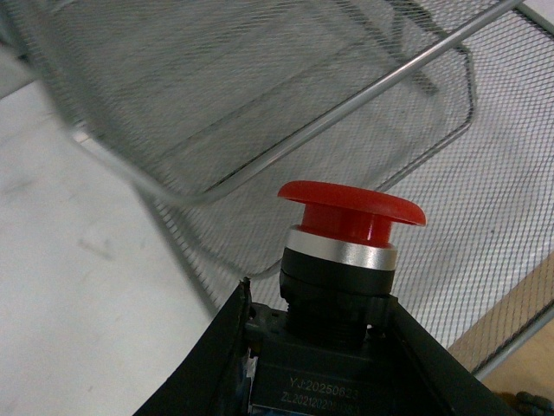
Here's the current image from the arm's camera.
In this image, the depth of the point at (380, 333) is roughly 9 cm.
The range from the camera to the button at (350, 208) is 8 cm.
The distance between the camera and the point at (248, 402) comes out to 9 cm.
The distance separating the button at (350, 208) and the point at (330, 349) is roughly 3 cm.
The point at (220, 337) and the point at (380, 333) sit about 4 cm from each other.
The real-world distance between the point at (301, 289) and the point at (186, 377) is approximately 3 cm.
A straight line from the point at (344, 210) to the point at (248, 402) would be 5 cm long.
